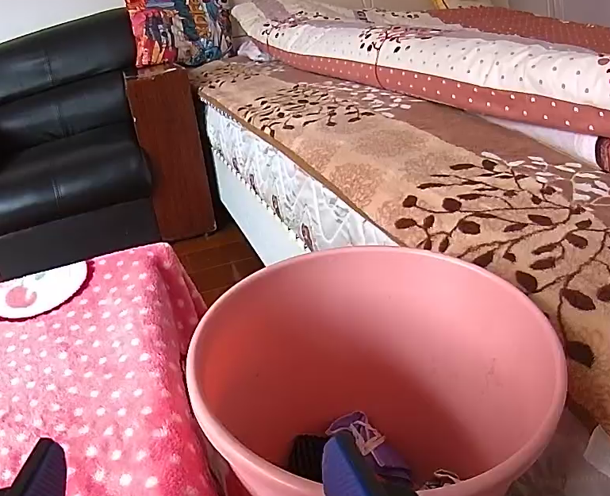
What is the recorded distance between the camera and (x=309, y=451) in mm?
391

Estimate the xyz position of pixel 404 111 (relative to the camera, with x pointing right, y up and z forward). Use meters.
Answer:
(0.171, 0.226, 0.780)

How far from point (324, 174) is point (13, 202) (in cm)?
103.2

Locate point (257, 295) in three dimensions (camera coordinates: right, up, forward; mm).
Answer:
(-33, -33, 336)

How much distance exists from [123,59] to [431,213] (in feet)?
5.048

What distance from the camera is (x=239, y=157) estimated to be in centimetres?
114.2

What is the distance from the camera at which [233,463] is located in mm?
206

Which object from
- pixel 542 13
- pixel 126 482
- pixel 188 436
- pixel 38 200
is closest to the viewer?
pixel 126 482

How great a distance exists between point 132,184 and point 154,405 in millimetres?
1195

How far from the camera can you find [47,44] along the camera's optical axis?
1.555m

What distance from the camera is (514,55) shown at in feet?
1.984

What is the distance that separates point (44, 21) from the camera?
1.632 meters

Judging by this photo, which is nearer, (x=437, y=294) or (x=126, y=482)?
(x=126, y=482)

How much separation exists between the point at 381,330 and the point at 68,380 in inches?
9.42

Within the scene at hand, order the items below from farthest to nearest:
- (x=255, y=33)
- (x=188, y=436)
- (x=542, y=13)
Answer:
(x=542, y=13)
(x=255, y=33)
(x=188, y=436)

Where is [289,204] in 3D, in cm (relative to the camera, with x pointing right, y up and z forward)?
(-2.5, 7.6, 85.6)

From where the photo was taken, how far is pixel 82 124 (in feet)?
5.203

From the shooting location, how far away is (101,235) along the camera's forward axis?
1391mm

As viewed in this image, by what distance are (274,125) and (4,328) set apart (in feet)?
1.962

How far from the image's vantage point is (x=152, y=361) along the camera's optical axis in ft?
0.991

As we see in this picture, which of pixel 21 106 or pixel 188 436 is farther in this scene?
pixel 21 106

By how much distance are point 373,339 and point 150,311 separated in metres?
0.176

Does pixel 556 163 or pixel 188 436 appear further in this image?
pixel 556 163
